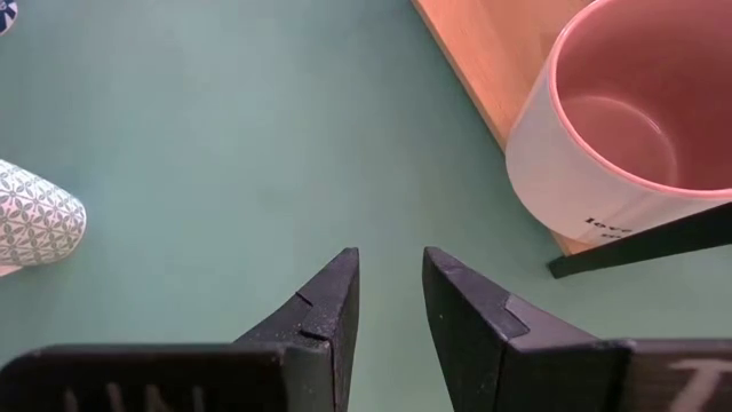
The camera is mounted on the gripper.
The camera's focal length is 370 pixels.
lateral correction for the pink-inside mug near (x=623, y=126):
right
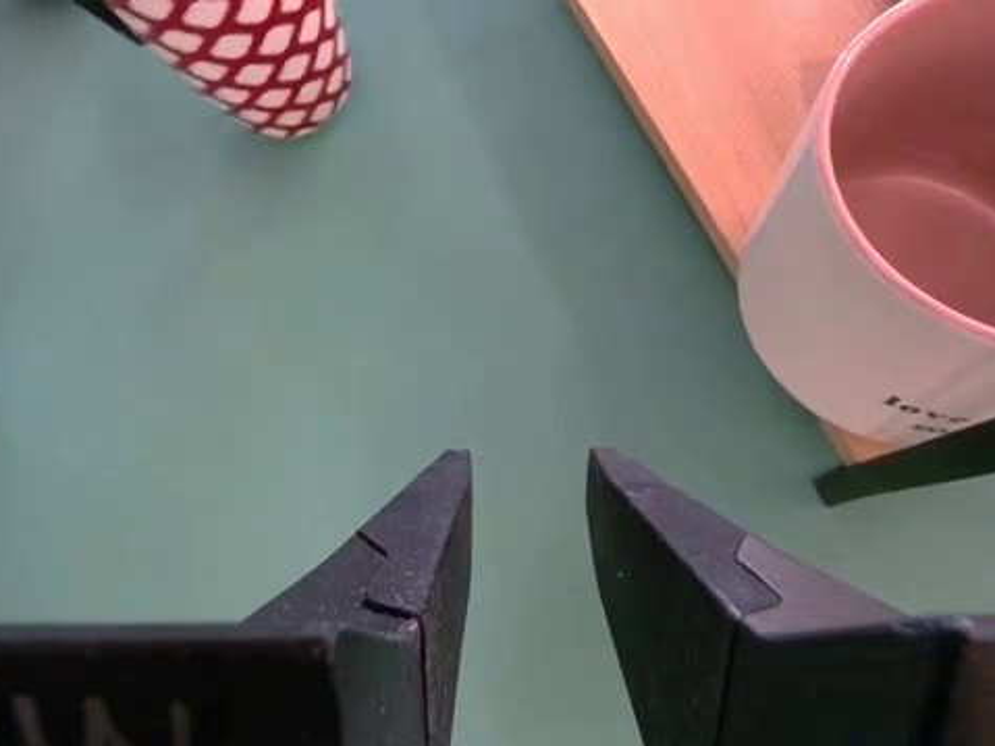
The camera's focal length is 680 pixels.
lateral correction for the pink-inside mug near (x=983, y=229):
right
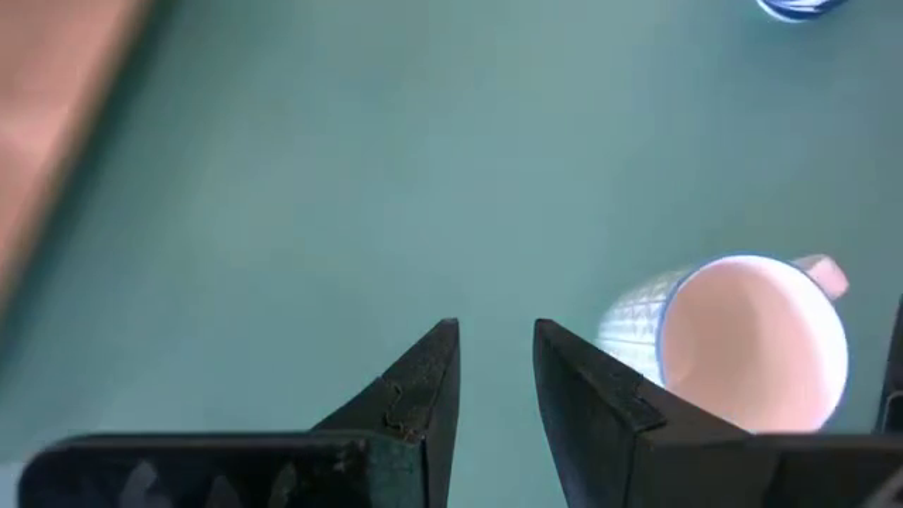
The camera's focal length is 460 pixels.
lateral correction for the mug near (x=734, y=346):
right
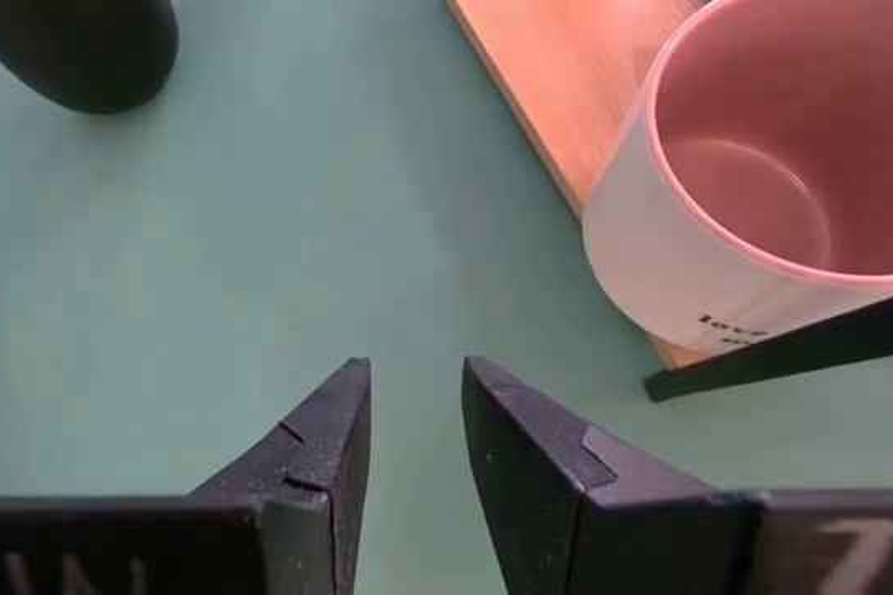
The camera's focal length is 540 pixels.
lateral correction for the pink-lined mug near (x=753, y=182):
right
